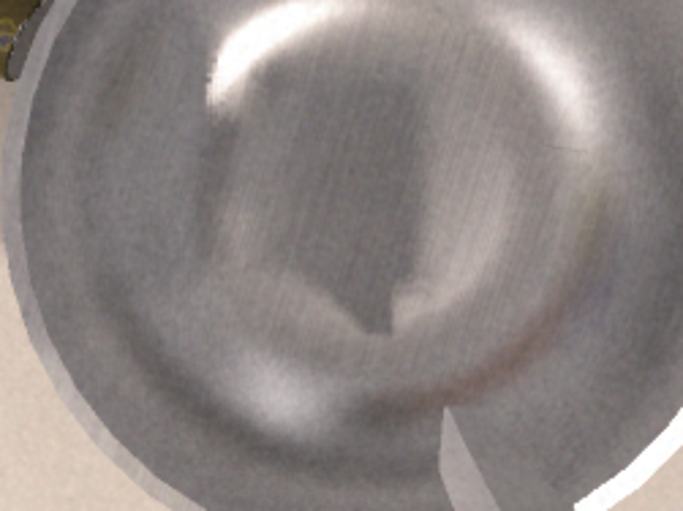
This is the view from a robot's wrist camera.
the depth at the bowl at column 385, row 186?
The depth is 19.6 centimeters.
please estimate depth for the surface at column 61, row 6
Roughly 17.1 centimeters from the viewpoint.
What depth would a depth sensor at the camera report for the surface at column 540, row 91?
That's 19.3 centimeters.
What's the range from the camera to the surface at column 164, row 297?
I'd estimate 19.5 centimeters.
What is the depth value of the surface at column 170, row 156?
Somewhere near 19.5 centimeters.
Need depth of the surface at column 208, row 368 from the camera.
Close to 19.5 centimeters.
